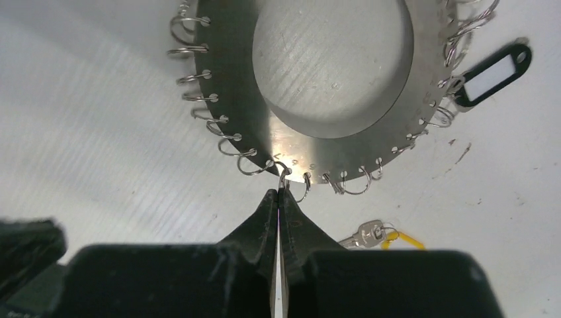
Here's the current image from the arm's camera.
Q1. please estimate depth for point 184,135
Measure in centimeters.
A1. 17 centimeters

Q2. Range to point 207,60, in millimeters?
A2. 143 millimeters

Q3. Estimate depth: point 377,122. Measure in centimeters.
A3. 17 centimeters

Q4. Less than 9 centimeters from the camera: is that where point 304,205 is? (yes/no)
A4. no

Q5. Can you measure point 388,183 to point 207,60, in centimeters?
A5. 15 centimeters

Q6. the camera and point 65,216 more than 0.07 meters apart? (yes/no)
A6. yes

